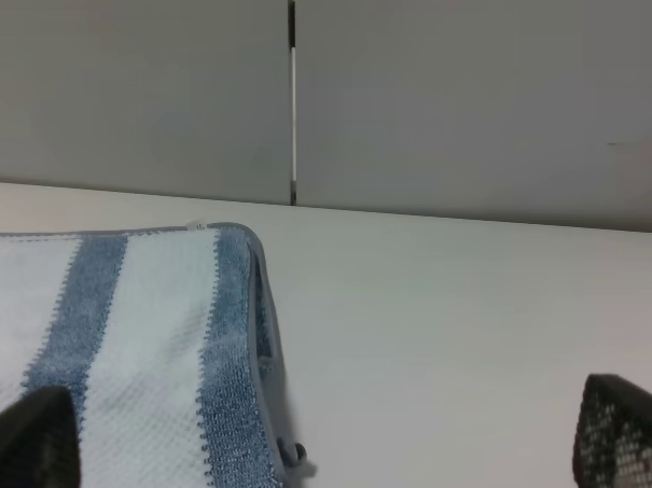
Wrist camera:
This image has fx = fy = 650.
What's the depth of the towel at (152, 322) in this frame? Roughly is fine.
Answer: around 531 millimetres
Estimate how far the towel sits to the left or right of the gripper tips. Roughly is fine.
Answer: left: 118 millimetres
